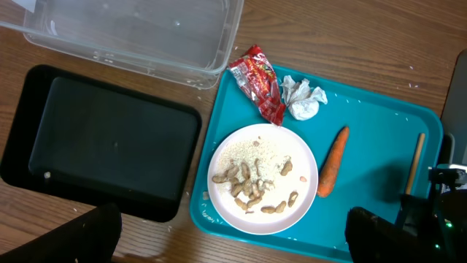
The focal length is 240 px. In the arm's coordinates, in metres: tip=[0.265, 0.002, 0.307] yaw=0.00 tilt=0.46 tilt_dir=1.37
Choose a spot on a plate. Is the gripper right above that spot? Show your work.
Plate: pixel (253, 226)
Going straight down, the gripper lands at: (216, 152)
Offset right in the picture ≈ 0.064 m
Offset up in the picture ≈ -0.127 m
Picture right, in the arm's axes = (cos(yaw), sin(yaw)) = (cos(0.00), sin(0.00)) = (1.000, 0.000)
Picture up, in the arm's axes = (-sin(yaw), cos(yaw)) = (0.000, 1.000)
Move = offset right × picture right + offset up × picture up = 0.064 × (1.000, 0.000) + (-0.127) × (0.000, 1.000) = (0.064, -0.127) m
Target = tip + move = (0.265, 0.002) + (0.064, -0.127) = (0.329, -0.125) m
Distance to move = √(0.064² + (-0.127)²) = 0.142 m
Lined up (within 0.02 m)? 0.142 ≥ 0.02, so no
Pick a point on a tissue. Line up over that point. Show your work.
Tissue: pixel (302, 99)
Going straight down, the gripper lands at: (216, 152)
Offset right in the picture ≈ 0.140 m
Offset up in the picture ≈ 0.087 m
Picture right, in the arm's axes = (cos(yaw), sin(yaw)) = (cos(0.00), sin(0.00)) = (1.000, 0.000)
Picture up, in the arm's axes = (-sin(yaw), cos(yaw)) = (0.000, 1.000)
Move = offset right × picture right + offset up × picture up = 0.140 × (1.000, 0.000) + 0.087 × (0.000, 1.000) = (0.140, 0.087) m
Target = tip + move = (0.265, 0.002) + (0.140, 0.087) = (0.405, 0.089) m
Distance to move = √(0.140² + 0.087²) = 0.165 m
Lined up before moving (within 0.02 m)? 0.165 ≥ 0.02, so no
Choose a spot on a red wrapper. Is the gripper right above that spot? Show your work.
Red wrapper: pixel (252, 70)
Going straight down, the gripper lands at: (216, 152)
Offset right in the picture ≈ 0.057 m
Offset up in the picture ≈ 0.133 m
Picture right, in the arm's axes = (cos(yaw), sin(yaw)) = (cos(0.00), sin(0.00)) = (1.000, 0.000)
Picture up, in the arm's axes = (-sin(yaw), cos(yaw)) = (0.000, 1.000)
Move = offset right × picture right + offset up × picture up = 0.057 × (1.000, 0.000) + 0.133 × (0.000, 1.000) = (0.057, 0.133) m
Target = tip + move = (0.265, 0.002) + (0.057, 0.133) = (0.322, 0.135) m
Distance to move = √(0.057² + 0.133²) = 0.145 m
Lined up (within 0.02 m)? 0.145 ≥ 0.02, so no
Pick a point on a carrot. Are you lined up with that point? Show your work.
Carrot: pixel (328, 176)
Going straight down, the gripper lands at: (216, 152)
Offset right in the picture ≈ 0.188 m
Offset up in the picture ≈ -0.041 m
Picture right, in the arm's axes = (cos(yaw), sin(yaw)) = (cos(0.00), sin(0.00)) = (1.000, 0.000)
Picture up, in the arm's axes = (-sin(yaw), cos(yaw)) = (0.000, 1.000)
Move = offset right × picture right + offset up × picture up = 0.188 × (1.000, 0.000) + (-0.041) × (0.000, 1.000) = (0.188, -0.041) m
Target = tip + move = (0.265, 0.002) + (0.188, -0.041) = (0.453, -0.039) m
Distance to move = √(0.188² + (-0.041)²) = 0.192 m
Lined up (within 0.02 m)? 0.192 ≥ 0.02, so no
